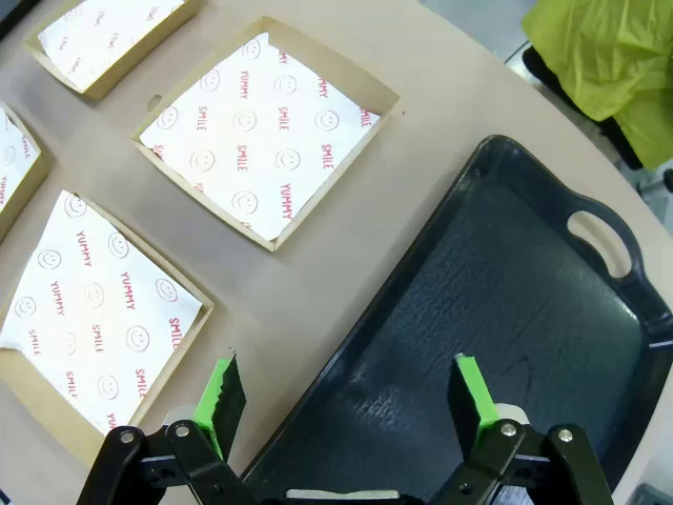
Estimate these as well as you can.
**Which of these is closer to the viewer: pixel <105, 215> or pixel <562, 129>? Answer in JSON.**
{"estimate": "pixel <105, 215>"}

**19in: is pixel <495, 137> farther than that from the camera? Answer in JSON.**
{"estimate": false}

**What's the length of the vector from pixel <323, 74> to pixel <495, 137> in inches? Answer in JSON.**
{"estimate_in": 5.5}

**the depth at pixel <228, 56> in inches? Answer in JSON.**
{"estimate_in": 10.0}

